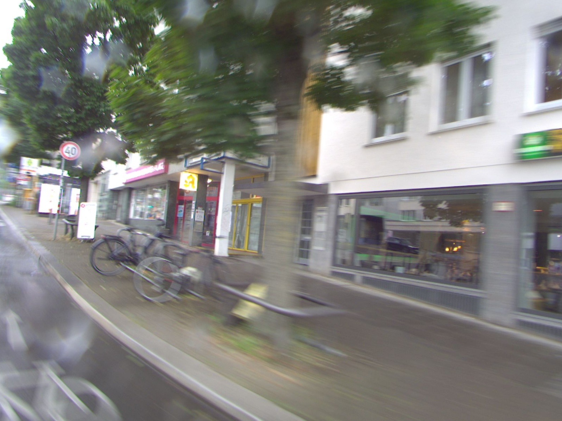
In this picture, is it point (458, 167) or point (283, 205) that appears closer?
point (283, 205)

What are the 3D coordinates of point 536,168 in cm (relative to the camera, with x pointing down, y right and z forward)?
(-76, 488, 677)

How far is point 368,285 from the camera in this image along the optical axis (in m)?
9.43

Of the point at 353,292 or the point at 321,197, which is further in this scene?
the point at 321,197

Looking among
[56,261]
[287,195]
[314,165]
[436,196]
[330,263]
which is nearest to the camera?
[287,195]

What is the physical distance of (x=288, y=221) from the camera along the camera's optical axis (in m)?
4.25

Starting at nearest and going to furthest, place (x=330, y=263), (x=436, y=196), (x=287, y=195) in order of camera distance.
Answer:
(x=287, y=195) → (x=436, y=196) → (x=330, y=263)

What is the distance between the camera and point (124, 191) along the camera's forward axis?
959 inches

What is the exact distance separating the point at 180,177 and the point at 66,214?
755 cm

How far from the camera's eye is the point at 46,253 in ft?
28.2

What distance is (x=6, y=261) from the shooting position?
25.0 ft

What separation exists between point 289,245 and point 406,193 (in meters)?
5.61

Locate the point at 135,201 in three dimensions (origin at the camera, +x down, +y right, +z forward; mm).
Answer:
(-601, -9805, 23115)

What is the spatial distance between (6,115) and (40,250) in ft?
89.3

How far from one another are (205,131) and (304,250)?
8.27 m

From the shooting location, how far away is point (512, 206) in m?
7.01

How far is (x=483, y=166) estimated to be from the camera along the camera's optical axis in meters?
7.50

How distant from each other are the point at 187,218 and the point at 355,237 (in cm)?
1148

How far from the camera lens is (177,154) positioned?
637cm

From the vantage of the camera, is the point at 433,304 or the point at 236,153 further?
the point at 433,304

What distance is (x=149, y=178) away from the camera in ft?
61.2

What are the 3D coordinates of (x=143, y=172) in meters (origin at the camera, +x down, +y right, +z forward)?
(-2.02, -7.68, 19.18)

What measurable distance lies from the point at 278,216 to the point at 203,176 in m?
12.0
